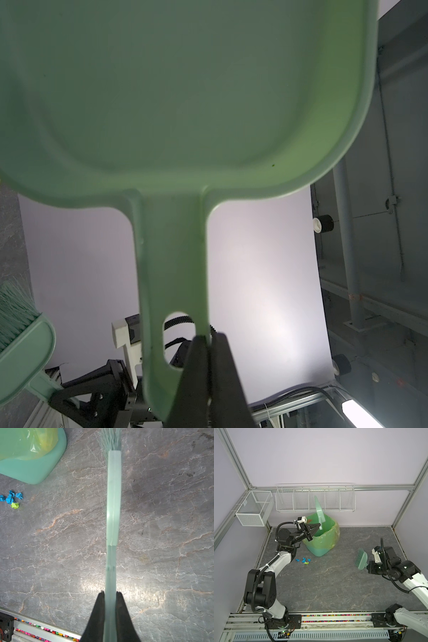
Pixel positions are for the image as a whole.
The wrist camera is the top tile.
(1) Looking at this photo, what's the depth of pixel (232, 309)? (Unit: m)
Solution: 0.859 meters.
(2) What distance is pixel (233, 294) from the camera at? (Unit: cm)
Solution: 85.8 centimeters.
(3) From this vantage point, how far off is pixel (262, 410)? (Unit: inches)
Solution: 33.0 inches.
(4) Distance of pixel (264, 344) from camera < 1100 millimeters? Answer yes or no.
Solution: Yes.
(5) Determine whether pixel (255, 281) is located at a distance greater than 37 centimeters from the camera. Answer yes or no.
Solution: Yes.
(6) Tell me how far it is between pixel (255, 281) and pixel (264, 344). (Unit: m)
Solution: 0.220 meters.
